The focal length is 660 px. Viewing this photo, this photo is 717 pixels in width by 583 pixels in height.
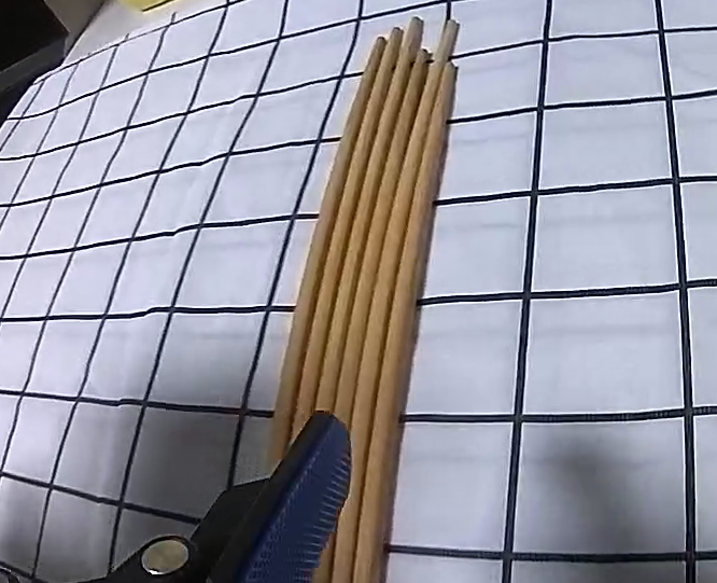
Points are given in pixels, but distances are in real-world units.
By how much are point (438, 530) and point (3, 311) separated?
274 mm

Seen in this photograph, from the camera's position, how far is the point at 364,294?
0.219 m

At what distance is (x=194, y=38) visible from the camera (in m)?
0.363

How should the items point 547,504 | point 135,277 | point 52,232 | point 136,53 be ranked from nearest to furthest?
point 547,504, point 135,277, point 52,232, point 136,53

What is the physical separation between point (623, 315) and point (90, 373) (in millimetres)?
214

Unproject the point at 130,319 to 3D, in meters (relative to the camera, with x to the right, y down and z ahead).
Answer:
(-0.099, 0.012, 0.272)

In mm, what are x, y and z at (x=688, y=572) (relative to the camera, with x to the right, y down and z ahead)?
(76, 71, 137)

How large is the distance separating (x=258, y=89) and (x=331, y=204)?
0.340 ft

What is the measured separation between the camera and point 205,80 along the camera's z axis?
0.343 m

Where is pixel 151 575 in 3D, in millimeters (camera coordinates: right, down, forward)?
(-29, 36, 78)

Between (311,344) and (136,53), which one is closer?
(311,344)

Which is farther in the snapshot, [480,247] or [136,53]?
[136,53]

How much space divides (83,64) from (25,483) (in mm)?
290

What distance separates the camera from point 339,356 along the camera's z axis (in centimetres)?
21.2

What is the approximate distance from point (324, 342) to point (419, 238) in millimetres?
47

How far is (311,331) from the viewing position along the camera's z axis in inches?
8.82

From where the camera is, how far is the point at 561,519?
0.522 feet

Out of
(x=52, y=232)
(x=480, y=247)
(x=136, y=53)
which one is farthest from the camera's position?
(x=136, y=53)

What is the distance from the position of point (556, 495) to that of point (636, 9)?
196 millimetres

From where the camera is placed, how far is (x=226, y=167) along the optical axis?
0.292 metres

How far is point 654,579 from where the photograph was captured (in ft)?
0.462

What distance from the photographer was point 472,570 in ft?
0.535

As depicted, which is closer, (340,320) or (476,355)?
(476,355)
